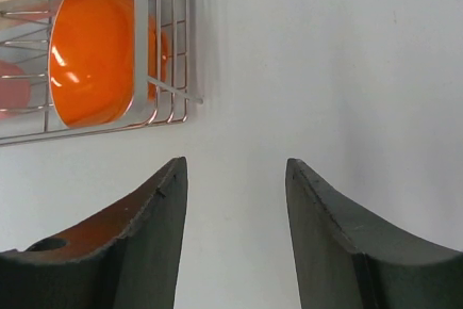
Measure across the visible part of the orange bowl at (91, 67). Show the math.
True size ≈ 4.9 cm
Edges: (49, 55), (133, 55)
Size in the image = 133 − 49 = 84 px
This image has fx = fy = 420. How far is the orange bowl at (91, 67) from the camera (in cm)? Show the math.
Depth = focal length × true size / size in the image = 420 × 4.9 / 84 = 24.5 cm
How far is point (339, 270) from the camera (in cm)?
7.2
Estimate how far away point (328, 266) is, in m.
0.080
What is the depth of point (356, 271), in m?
0.062
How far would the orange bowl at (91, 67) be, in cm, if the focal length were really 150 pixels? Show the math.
Depth = focal length × true size / size in the image = 150 × 4.9 / 84 = 8.8 cm
